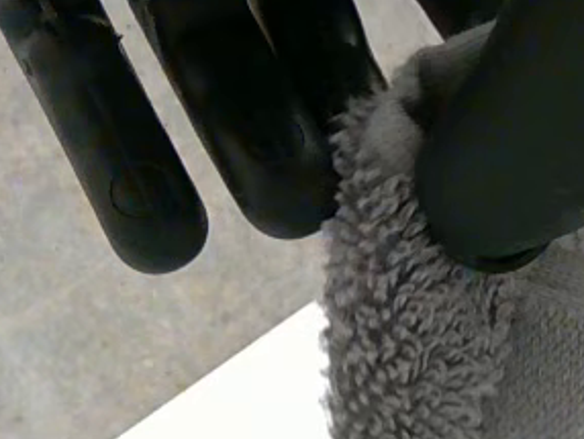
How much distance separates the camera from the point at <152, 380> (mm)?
~653 millimeters
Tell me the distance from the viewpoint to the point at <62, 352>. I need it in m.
~0.640 meters
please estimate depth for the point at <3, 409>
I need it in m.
~0.635 meters
